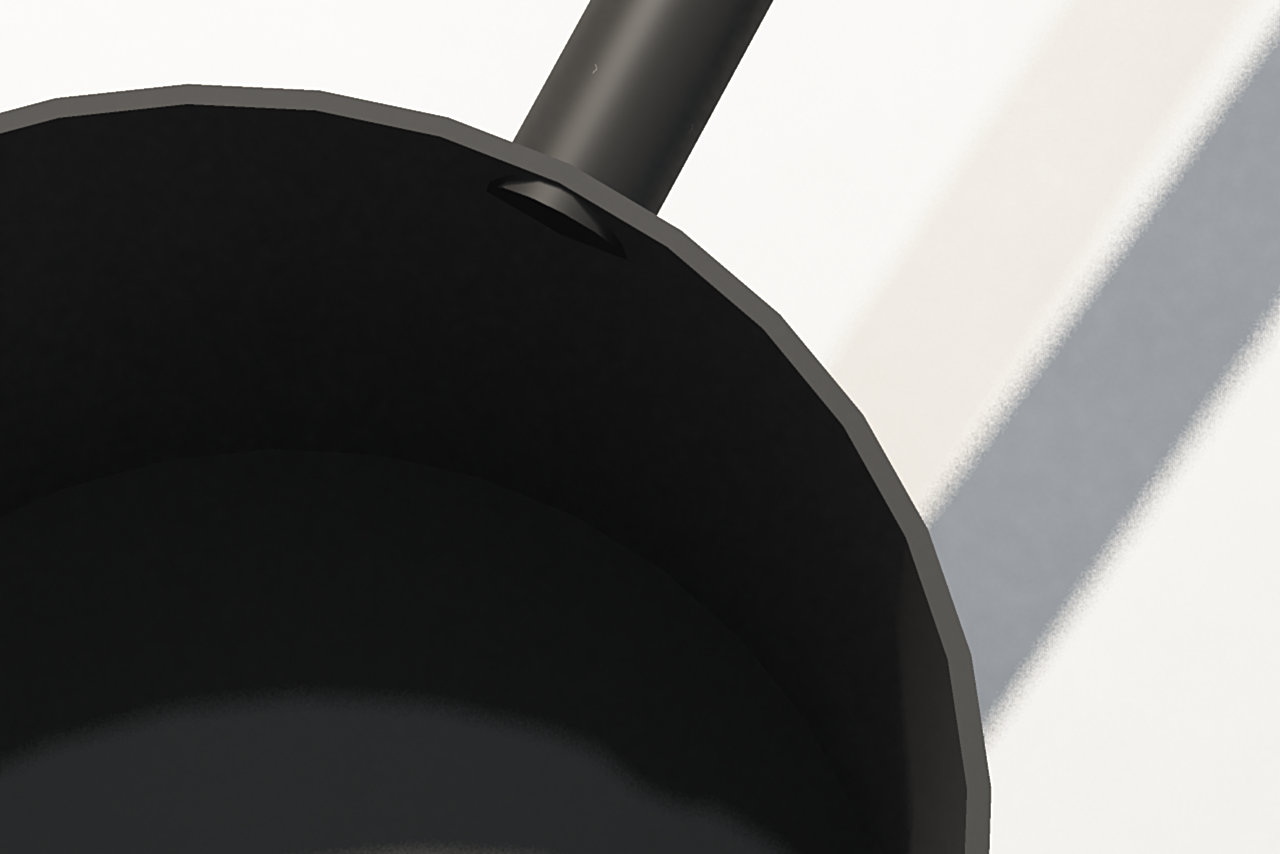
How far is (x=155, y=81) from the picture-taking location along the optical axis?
67.9 cm

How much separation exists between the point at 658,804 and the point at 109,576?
0.302 ft

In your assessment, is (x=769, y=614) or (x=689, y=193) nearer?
(x=769, y=614)

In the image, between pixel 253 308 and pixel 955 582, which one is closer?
pixel 253 308

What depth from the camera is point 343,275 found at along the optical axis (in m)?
0.591

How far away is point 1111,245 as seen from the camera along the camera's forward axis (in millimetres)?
664

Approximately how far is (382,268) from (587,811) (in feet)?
0.306

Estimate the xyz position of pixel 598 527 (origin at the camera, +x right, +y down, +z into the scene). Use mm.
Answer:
(-6, 15, 641)

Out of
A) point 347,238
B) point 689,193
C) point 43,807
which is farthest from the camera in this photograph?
point 689,193

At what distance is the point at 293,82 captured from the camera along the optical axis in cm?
67.8

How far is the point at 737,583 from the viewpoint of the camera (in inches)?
24.29

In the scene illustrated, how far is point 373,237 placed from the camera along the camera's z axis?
57.8 cm

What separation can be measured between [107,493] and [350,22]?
0.091 meters

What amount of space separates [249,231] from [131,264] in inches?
0.75

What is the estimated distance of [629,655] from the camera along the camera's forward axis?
2.082 ft

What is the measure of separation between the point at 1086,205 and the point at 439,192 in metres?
0.145

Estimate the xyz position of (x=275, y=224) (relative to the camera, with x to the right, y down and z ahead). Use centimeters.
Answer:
(-5.0, -2.8, 57.8)

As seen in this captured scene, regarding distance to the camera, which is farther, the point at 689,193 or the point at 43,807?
the point at 689,193

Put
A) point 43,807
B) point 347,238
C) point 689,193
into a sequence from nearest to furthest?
point 347,238 < point 43,807 < point 689,193

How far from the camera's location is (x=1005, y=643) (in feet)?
2.095

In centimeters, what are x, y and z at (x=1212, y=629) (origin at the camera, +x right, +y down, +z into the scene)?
(8.8, 3.1, 63.9)

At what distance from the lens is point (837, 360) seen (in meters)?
0.657

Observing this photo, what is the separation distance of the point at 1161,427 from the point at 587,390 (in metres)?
0.105
